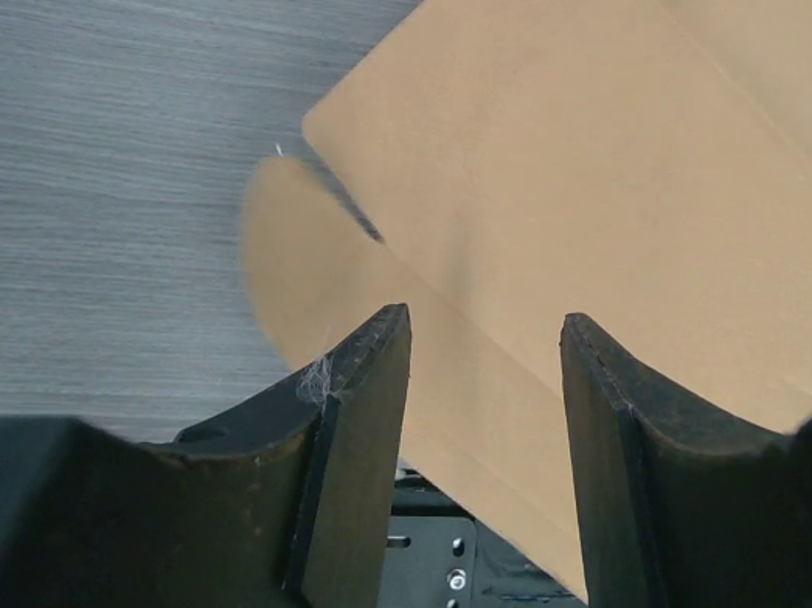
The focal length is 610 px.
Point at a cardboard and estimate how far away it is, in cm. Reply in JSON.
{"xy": [551, 157], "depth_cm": 31.9}
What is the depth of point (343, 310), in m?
0.318
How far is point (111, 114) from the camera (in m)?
0.307
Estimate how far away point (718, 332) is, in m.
0.329
